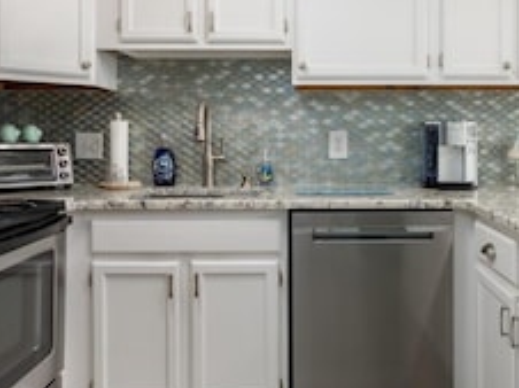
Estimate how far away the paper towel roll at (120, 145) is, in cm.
263.3
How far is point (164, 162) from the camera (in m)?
2.70
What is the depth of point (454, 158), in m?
2.51
